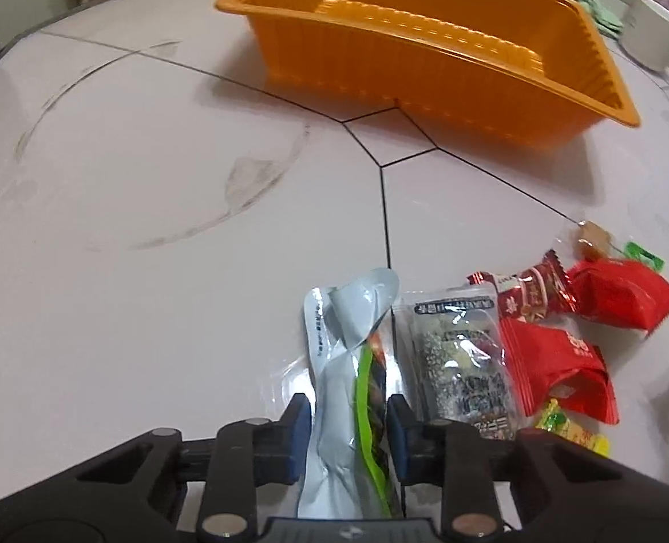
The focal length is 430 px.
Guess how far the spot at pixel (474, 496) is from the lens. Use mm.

65

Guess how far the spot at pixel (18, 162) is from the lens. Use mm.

232

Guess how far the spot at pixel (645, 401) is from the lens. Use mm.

183

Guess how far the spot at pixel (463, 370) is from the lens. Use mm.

161

